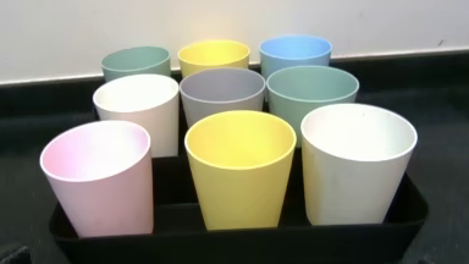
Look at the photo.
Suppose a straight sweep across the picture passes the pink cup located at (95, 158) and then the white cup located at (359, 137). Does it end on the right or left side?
right

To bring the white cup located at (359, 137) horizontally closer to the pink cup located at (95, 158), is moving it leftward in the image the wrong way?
no

